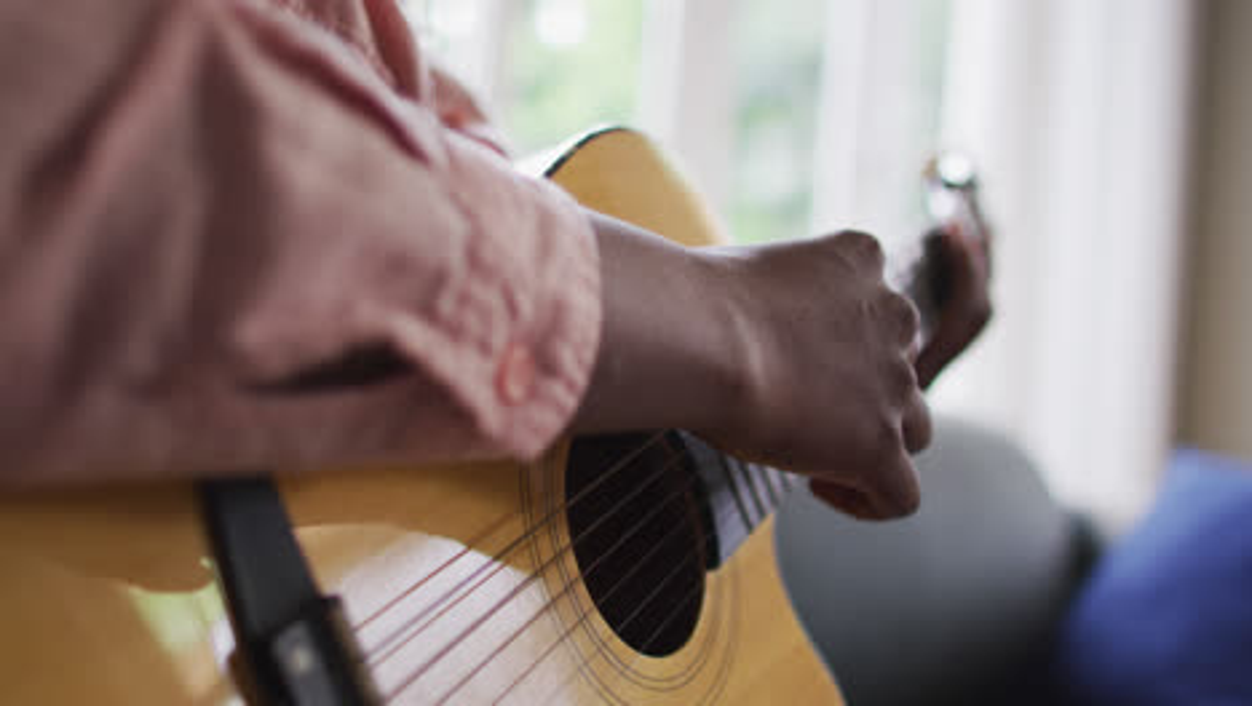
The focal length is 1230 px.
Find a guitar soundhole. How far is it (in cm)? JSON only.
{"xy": [638, 538], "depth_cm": 52.8}
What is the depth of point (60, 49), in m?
0.285
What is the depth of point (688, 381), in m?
0.417
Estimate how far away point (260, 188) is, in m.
0.296
